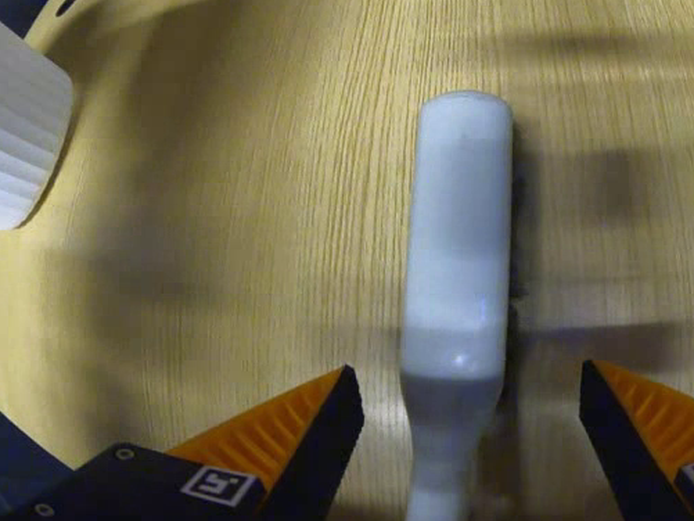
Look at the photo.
Question: Measure how much further back pixel [92, 316] is relative to pixel [441, 24]. [mm]
Answer: 72 millimetres more distance.

Question: Roughly how much farther back than pixel [658, 160] is pixel [284, 45] (mm)?
Answer: By about 91 millimetres.

Question: Find the distance between the broom @ [459, 257] and the camera. [mm]
Answer: The camera is 142 millimetres from the broom @ [459, 257].

Question: which one closer to camera, pixel [435, 291] or pixel [123, 316]?
Answer: Pixel [435, 291].

